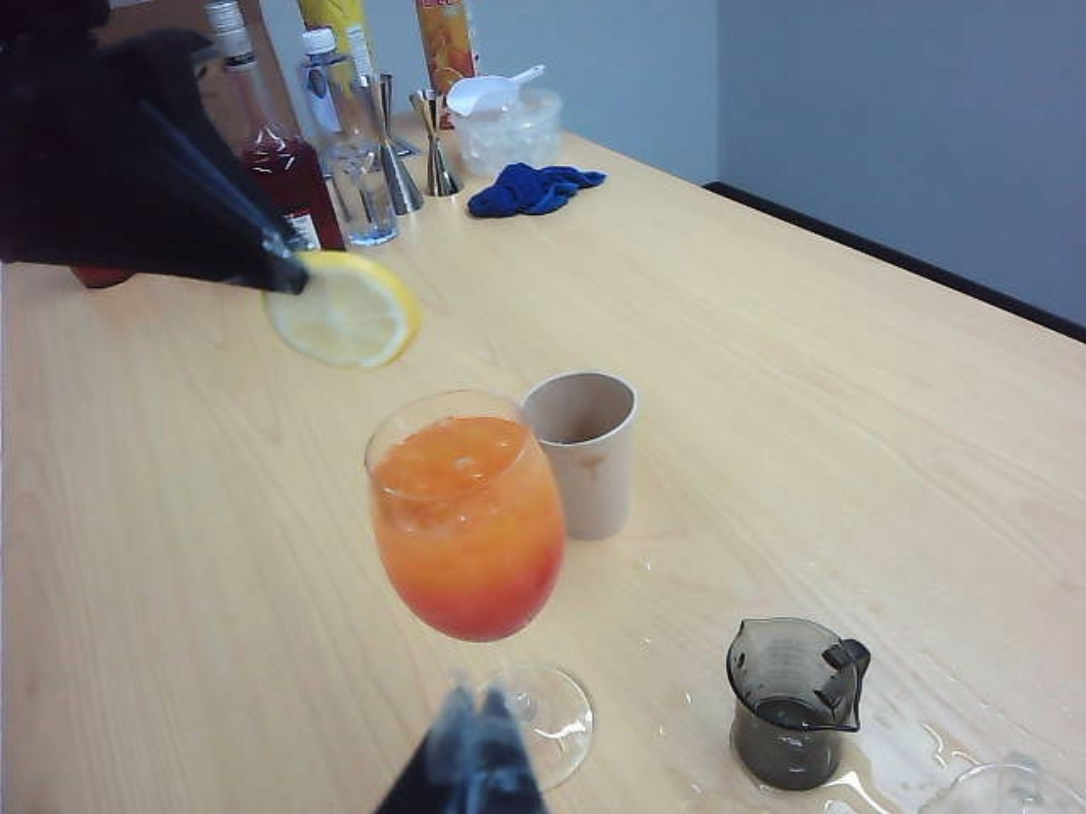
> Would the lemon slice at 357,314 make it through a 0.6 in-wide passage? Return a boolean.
false
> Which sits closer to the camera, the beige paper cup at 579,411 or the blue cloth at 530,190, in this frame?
the beige paper cup
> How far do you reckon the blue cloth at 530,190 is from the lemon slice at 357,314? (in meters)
about 0.750 m
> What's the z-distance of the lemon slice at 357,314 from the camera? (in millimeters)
about 260 mm
